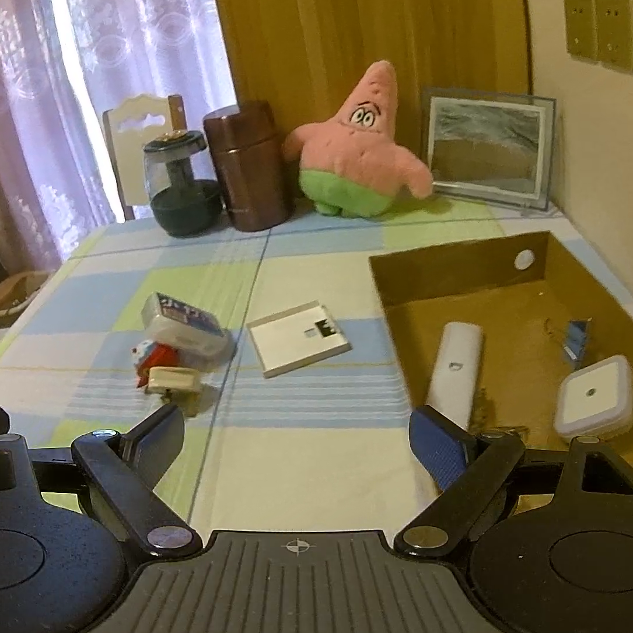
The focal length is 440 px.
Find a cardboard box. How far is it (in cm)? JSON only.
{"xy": [523, 310], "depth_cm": 41.4}
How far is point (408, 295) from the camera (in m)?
0.45
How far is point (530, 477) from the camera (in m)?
0.08
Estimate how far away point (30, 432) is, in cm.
38.8
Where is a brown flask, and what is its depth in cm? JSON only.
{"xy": [241, 133], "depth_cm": 59.9}
